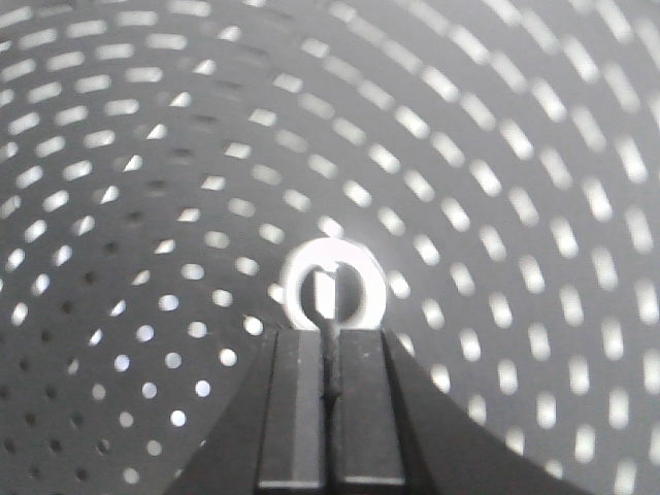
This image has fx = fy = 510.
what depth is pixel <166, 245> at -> Approx. 203 mm
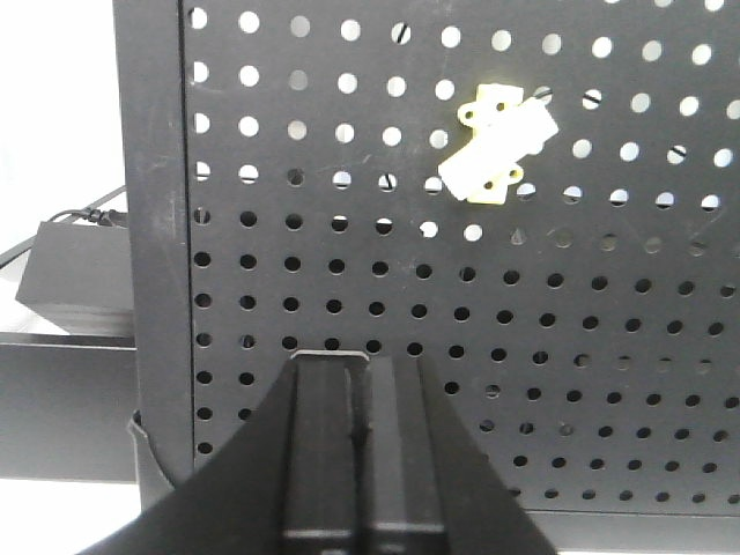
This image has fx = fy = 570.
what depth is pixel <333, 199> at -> Approx. 191 mm
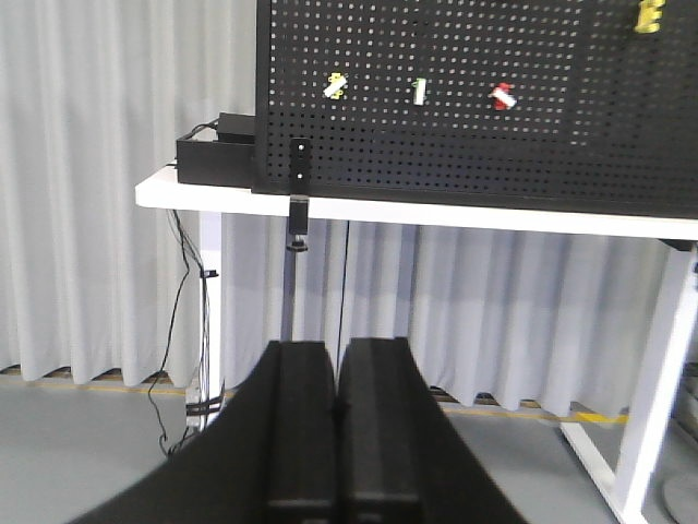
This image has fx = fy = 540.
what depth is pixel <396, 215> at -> Approx. 848 mm
